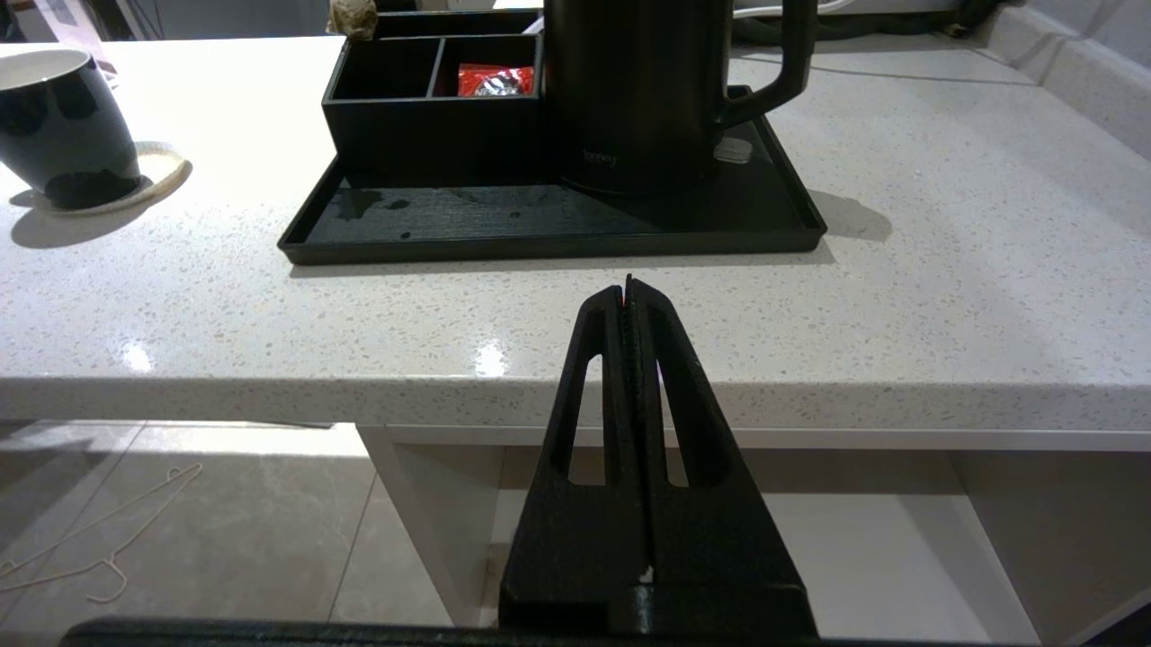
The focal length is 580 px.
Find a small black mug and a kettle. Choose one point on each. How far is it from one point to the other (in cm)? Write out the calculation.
Small black mug: at (66, 140), depth ~ 40.3 cm
Kettle: at (641, 110), depth ~ 36.5 cm
Difference in the image plane ~ 40.1 cm
Depth difference = 40.3 - 36.5 = 3.8 cm
Straight-line distance = sqrt(difference in the image plane**2 + depth difference**2) = sqrt(40.1**2 + 3.8**2) = 40.3 cm
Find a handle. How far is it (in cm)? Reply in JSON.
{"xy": [741, 109], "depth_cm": 38.4}
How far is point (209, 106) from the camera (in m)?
0.53
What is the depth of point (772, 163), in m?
0.42
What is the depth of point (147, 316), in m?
0.33
